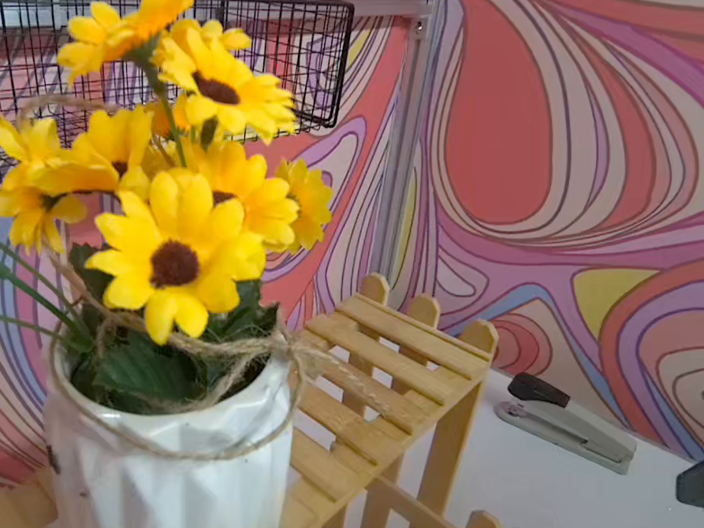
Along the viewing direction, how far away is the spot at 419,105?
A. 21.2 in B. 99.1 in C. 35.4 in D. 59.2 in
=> C.
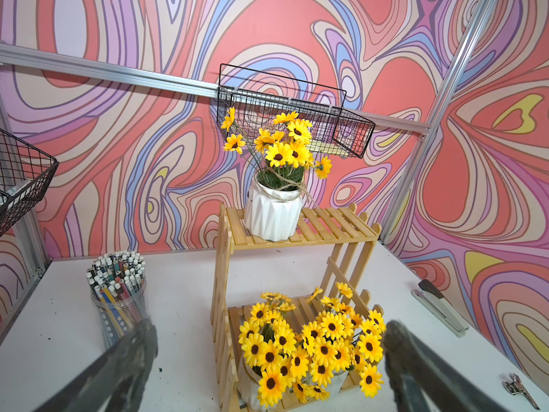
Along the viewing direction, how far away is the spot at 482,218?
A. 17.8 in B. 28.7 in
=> B.
